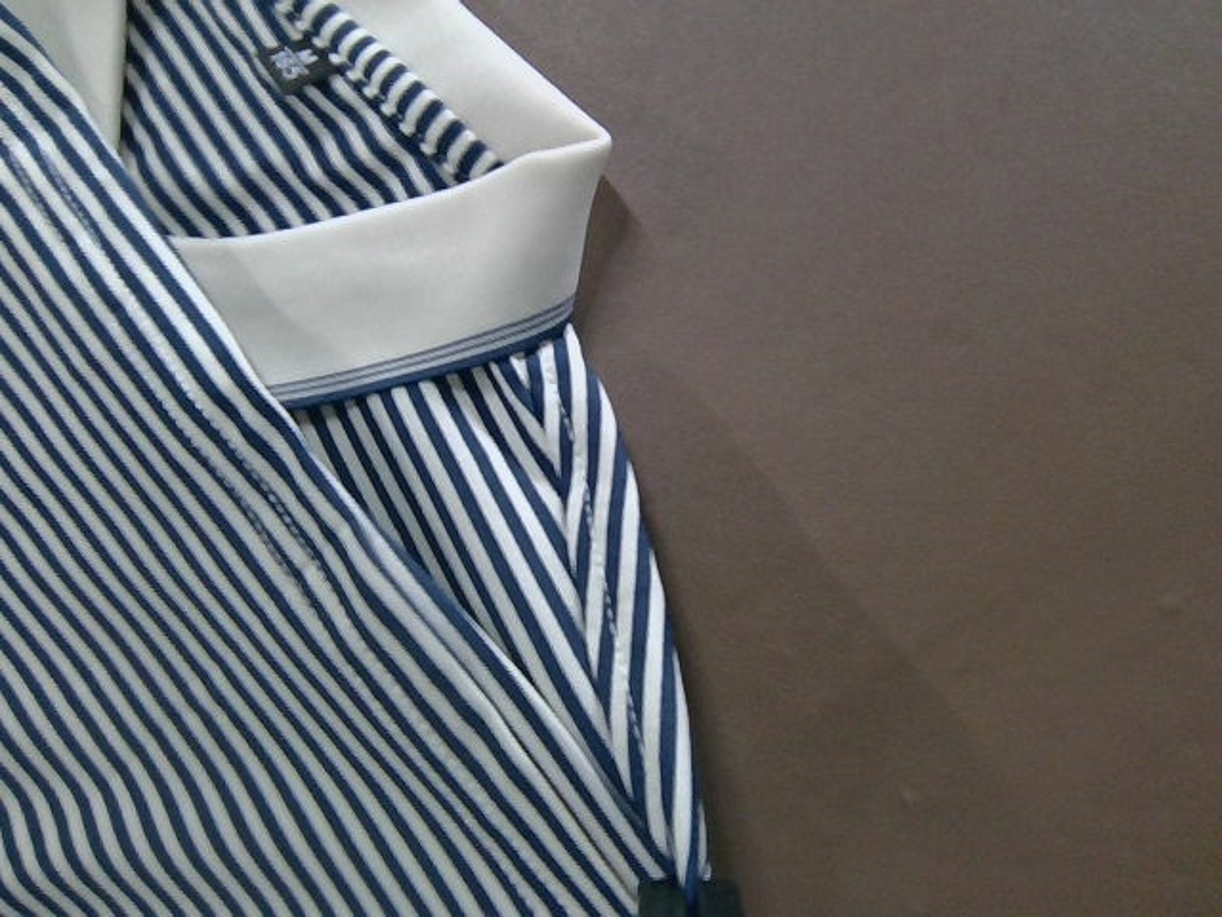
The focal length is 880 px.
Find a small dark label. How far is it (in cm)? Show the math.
Location: (294, 65)
Edge pixels: (271, 76), (318, 50)
Span in pixels = sqrt((318 - 271)^2 + (76 - 50)^2) = 54 px
True span ≈ 1.3 cm
Distance = focal length * true span / span in pixels = 880 * 1.3 / 54 = 21.2 cm
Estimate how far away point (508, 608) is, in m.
0.186
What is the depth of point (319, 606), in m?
0.187
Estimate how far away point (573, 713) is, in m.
0.180
